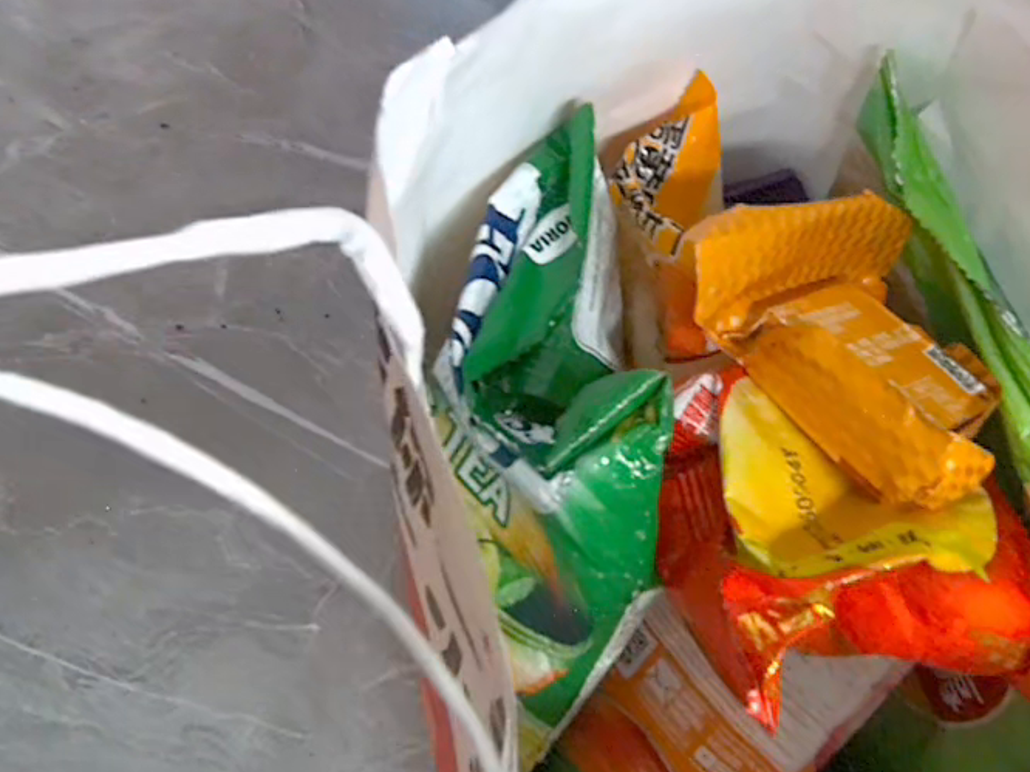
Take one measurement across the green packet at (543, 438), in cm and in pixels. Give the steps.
Real span ≈ 4.4 cm
Endpoints: (451, 462), (665, 407)
Span in the image = √((665 − 451)² + (462 − 407)²) = 221 px
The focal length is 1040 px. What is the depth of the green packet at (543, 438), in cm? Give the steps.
Depth = focal length × real span / span in the image = 1040 × 4.4 / 221 = 20.7 cm
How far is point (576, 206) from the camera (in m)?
0.23
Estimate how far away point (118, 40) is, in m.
0.54
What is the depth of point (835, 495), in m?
0.21
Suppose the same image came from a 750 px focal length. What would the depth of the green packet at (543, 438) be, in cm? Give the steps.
Depth = focal length × real span / span in the image = 750 × 4.4 / 221 = 14.9 cm
